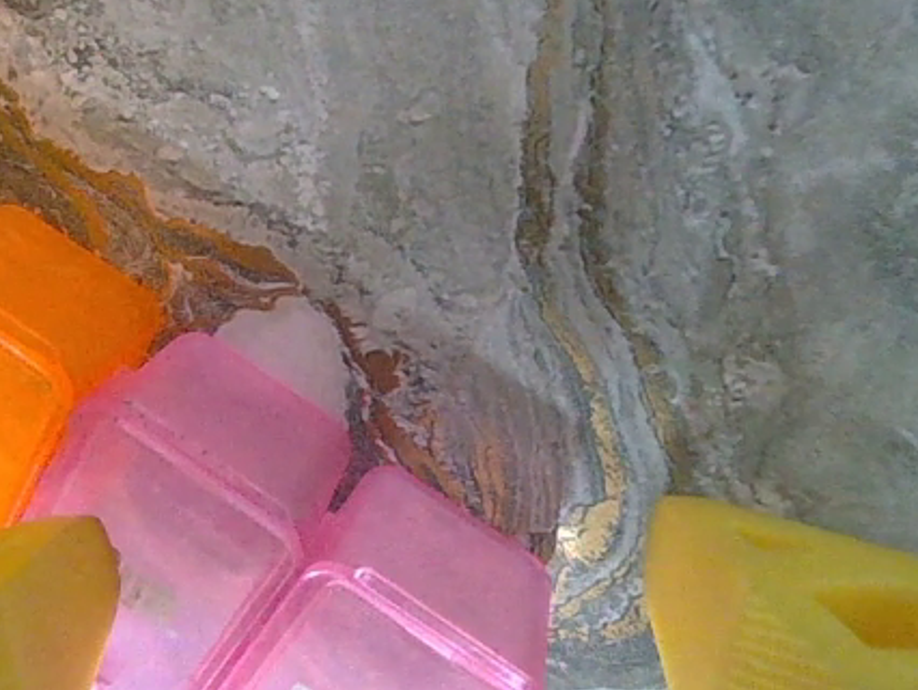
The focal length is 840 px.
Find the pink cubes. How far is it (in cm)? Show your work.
Position in the image: (212, 494)
Endpoints: (65, 437), (272, 603)
Size in pixels = √((272 − 65)² + (603 − 437)²) = 265 px
Physical size ≈ 2.8 cm
Distance from the camera = focal length × physical size ÷ size in pixels = 840 × 2.8 ÷ 265 = 8.9 cm
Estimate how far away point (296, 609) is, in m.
0.085
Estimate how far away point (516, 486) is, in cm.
10.1
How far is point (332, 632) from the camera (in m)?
0.084
